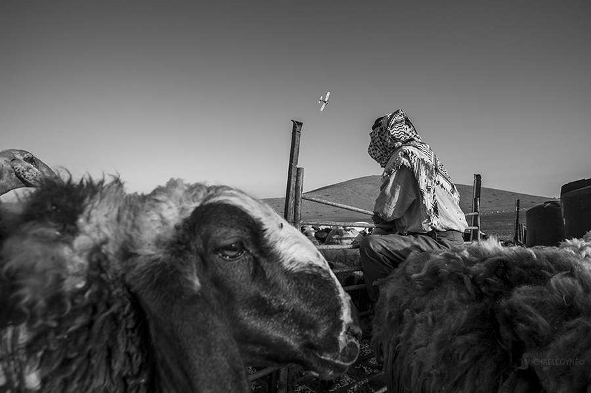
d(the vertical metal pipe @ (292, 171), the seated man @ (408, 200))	0.76 m
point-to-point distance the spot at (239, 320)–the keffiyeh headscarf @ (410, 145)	1.70 m
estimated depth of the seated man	2.41 m
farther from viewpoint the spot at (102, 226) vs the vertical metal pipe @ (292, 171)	The vertical metal pipe @ (292, 171)
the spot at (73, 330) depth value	1.11 m
